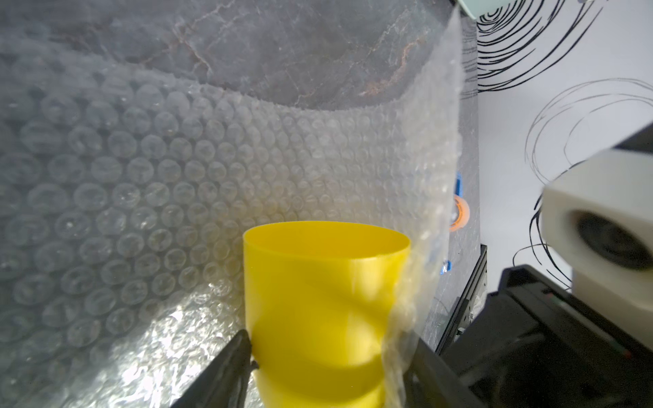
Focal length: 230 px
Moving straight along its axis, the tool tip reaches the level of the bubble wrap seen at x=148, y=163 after 3.1 centimeters.
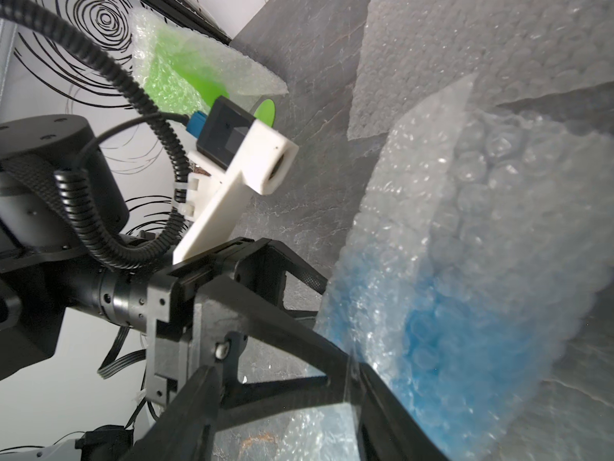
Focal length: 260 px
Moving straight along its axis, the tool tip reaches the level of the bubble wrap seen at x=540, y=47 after 11.3 centimeters.
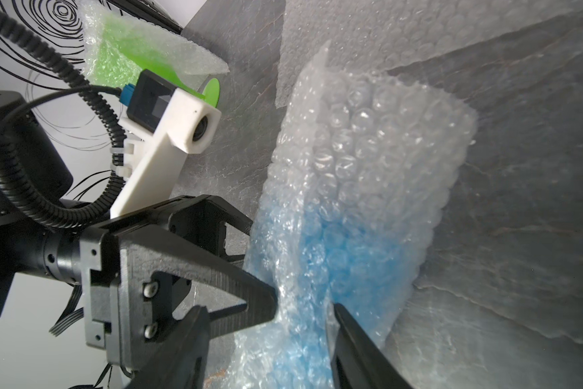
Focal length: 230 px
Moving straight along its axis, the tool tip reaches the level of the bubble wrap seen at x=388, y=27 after 14.5 centimeters.
